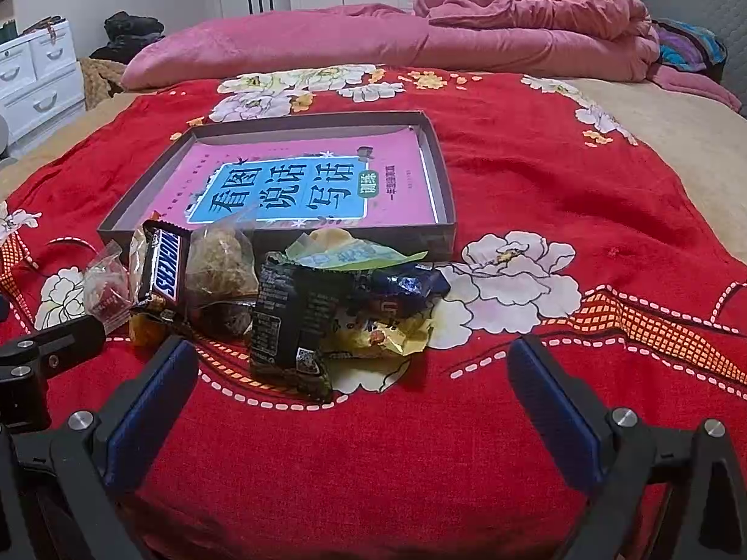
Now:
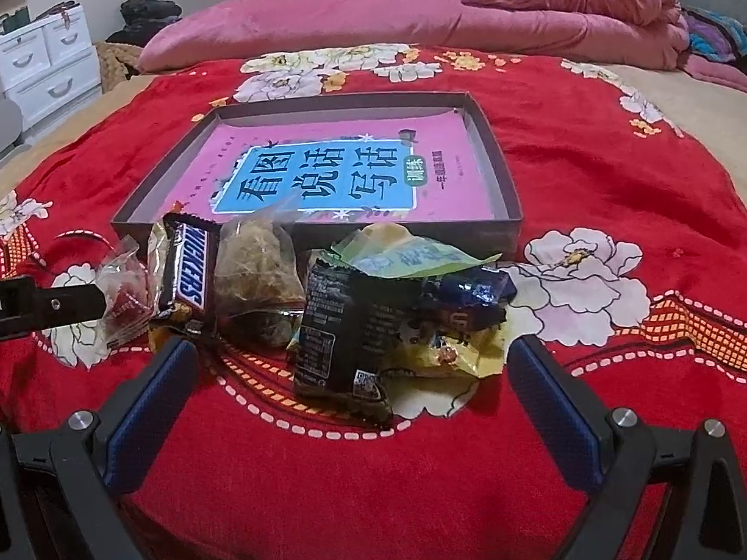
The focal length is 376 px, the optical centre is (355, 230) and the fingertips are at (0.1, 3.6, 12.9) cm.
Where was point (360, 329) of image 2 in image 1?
[301, 314]
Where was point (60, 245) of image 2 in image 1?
[50, 250]
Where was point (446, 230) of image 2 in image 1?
[388, 234]
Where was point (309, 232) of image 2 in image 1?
[267, 237]
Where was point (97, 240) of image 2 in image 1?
[84, 246]
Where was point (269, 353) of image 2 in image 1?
[231, 340]
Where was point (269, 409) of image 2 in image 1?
[229, 385]
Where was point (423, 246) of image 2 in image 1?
[361, 247]
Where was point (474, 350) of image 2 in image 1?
[401, 333]
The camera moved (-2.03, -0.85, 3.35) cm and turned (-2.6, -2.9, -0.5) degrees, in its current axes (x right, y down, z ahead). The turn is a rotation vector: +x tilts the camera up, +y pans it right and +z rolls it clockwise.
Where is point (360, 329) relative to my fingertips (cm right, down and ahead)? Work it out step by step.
In image 1: (301, 314)
Lens distortion: small
Without the rotation = (301, 314) rotated by (2.6, 2.9, 0.5) degrees = (320, 295)
Disparity in x = 320 - 360 = -40 px
Pixels from centre = 320 - 355 = -35 px
Depth = (focal length * move right - pixels from centre * move ahead) / disparity = (376 * (-2.03) - (-35) * 3.35) / (-40) = (-763.28 - (-117.25)) / (-40) = -646.03 / (-40) = 16.2 cm
Right of the camera ~ 0.2 cm
Down from the camera ~ 4.4 cm
Offset = (right, down, depth) - fingertips = (0.2, 4.4, 16.2) - (0.1, 3.6, 12.9) = (0.1, 0.8, 3.3) cm
Between the fingers? no
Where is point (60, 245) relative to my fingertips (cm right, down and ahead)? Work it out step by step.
In image 1: (50, 250)
Lens distortion: too large to triangulate
Depth ~ 23.9 cm
Right of the camera ~ -24.4 cm
Down from the camera ~ 1.2 cm
Offset = (right, down, depth) - fingertips = (-24.4, 1.2, 23.9) - (0.1, 3.6, 12.9) = (-24.5, -2.4, 11.0) cm
Between the fingers? no
